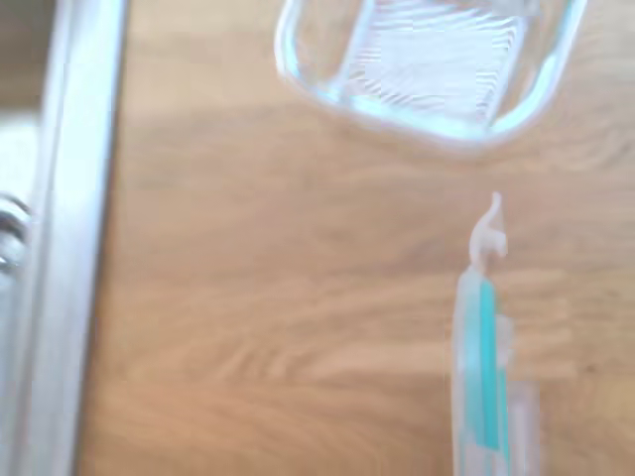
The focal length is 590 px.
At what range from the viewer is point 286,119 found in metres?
0.322

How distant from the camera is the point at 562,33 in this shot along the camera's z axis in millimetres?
312

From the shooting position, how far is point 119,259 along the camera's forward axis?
319 millimetres

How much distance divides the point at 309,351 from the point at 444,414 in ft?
0.231

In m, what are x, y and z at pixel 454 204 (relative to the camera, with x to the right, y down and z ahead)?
(0.065, -0.018, 0.300)

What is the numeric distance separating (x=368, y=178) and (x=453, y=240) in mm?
54

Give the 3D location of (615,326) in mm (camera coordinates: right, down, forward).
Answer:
(134, 39, 277)

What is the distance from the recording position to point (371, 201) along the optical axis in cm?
30.6

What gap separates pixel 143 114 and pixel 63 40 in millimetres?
71

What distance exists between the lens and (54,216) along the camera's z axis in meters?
0.327

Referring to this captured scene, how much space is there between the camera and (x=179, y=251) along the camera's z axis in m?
0.315

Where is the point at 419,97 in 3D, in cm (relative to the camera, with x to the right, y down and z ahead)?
(4.9, -7.6, 31.4)

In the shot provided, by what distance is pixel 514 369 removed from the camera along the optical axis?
279 mm

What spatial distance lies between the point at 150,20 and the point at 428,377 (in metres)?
0.254

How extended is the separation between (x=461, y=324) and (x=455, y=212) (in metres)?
0.056

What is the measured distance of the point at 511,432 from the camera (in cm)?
27.2

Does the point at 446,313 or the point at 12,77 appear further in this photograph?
the point at 12,77

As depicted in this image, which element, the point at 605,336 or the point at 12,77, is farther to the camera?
the point at 12,77

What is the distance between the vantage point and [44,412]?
0.993 feet

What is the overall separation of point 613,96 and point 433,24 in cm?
9.9
